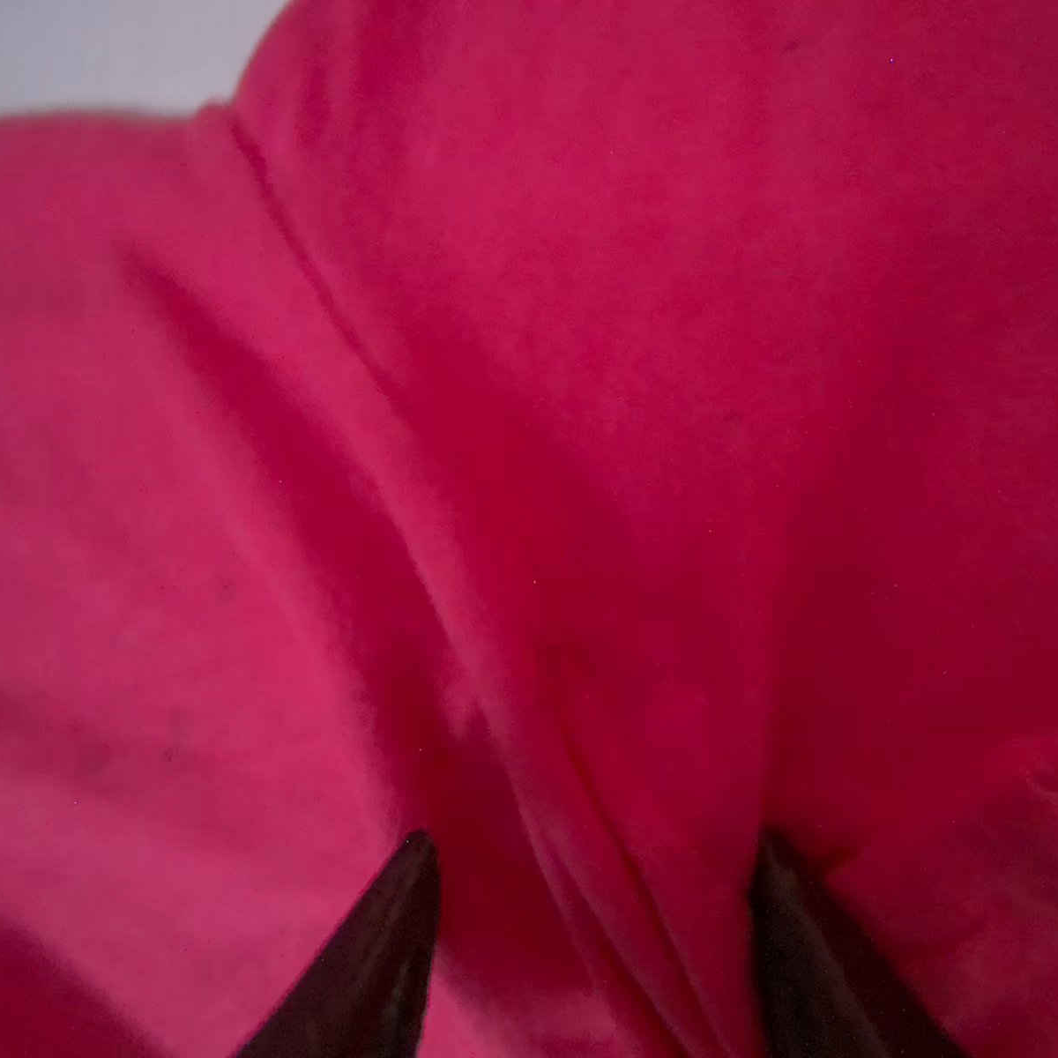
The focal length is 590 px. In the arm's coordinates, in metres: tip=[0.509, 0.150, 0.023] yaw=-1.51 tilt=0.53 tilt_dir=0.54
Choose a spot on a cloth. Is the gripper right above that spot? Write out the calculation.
Cloth: pixel (602, 438)
Going straight down, the gripper lands at: (581, 863)
Gap right in the picture: about 0.003 m
Gap up in the picture: about 0.064 m
Picture right, in the arm's axes = (cos(yaw), sin(yaw)) = (cos(-1.51), sin(-1.51)) = (0.061, -0.998)
Picture up, in the arm's axes = (-sin(yaw), cos(yaw)) = (0.998, 0.061)
Move = gap right * picture right + gap up * picture up = 0.003 * (0.061, -0.998) + 0.064 * (0.998, 0.061) = (0.064, 0.001) m
Target = tip + move = (0.509, 0.150) + (0.064, 0.001) = (0.573, 0.151) m
Length of the move = sqrt(0.064^2 + 0.001^2) = 0.064 m
Lined up (within 0.02 m)? 0.064 >= 0.02, so no
